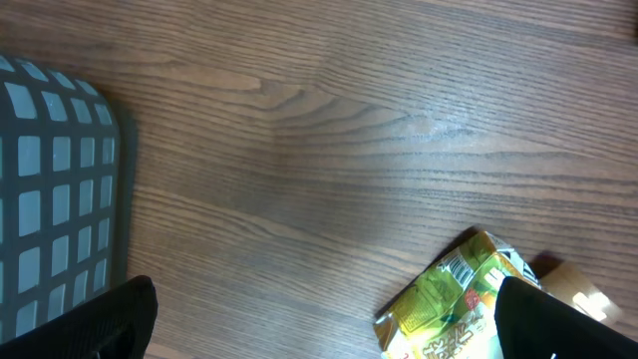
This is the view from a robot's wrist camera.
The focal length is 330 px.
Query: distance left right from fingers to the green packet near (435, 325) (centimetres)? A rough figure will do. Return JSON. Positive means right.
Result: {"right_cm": 9}
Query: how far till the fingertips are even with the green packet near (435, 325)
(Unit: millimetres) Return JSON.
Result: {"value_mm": 110}
